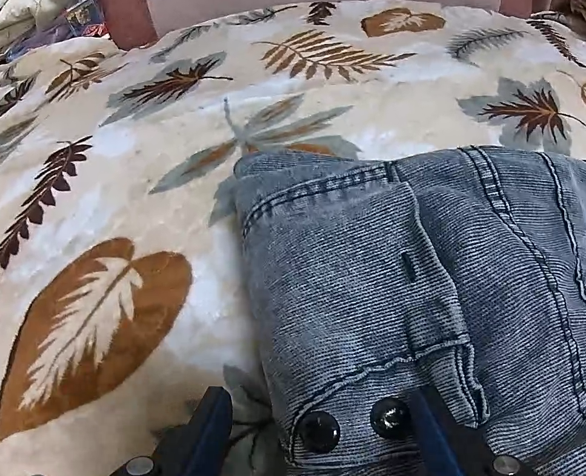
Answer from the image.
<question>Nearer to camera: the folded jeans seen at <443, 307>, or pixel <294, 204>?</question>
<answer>the folded jeans seen at <443, 307></answer>
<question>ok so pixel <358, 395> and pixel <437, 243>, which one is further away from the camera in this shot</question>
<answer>pixel <437, 243></answer>
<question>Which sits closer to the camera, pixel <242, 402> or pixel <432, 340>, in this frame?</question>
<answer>pixel <432, 340></answer>
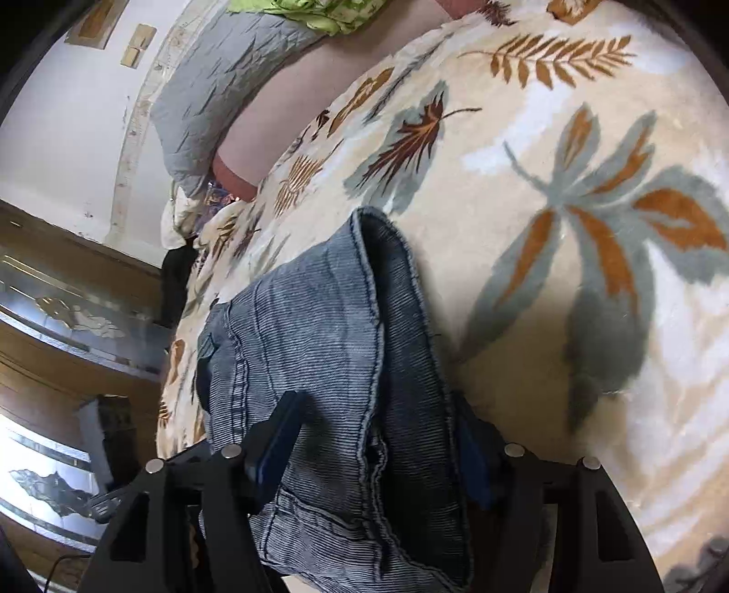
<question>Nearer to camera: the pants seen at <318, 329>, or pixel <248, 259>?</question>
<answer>the pants seen at <318, 329></answer>
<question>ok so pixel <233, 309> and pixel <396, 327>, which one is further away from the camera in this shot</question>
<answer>pixel <233, 309></answer>
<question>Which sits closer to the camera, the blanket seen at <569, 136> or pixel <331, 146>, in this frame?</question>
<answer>the blanket seen at <569, 136></answer>
